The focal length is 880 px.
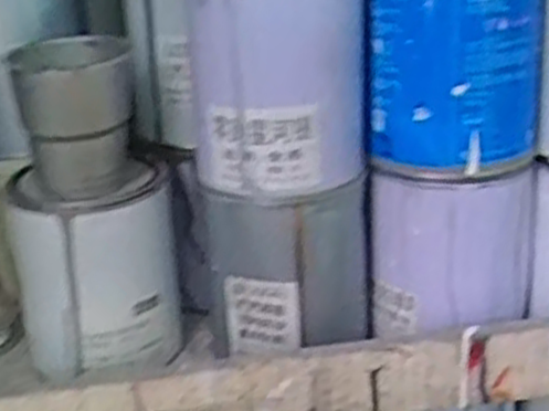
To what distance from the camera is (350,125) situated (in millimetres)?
539

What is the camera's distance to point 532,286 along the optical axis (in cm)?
60.9

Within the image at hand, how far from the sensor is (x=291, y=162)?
1.688 ft

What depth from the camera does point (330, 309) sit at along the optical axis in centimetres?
58.5

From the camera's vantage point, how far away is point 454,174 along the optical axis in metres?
0.543

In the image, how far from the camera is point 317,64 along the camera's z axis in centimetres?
51.1

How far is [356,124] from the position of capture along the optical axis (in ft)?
1.777

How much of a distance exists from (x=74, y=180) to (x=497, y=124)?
0.849 ft

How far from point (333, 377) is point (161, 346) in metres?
0.131

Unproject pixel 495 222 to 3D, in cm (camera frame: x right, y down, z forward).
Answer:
(14.1, 1.1, 56.9)

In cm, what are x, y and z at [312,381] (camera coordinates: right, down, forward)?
(2.2, 10.5, 52.9)

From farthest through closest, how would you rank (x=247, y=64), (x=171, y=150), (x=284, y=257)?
(x=171, y=150)
(x=284, y=257)
(x=247, y=64)

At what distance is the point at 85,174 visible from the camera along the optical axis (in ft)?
1.763

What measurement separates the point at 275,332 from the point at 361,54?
0.606 feet

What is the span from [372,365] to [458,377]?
0.185 feet

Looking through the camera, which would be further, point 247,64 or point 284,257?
point 284,257

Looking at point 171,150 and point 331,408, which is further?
point 171,150

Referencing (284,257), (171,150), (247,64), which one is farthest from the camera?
(171,150)

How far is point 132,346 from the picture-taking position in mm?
580

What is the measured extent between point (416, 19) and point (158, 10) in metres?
0.170

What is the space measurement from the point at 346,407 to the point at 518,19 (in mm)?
250

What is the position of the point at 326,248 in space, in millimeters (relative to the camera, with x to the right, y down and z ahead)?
(33, 27, 563)
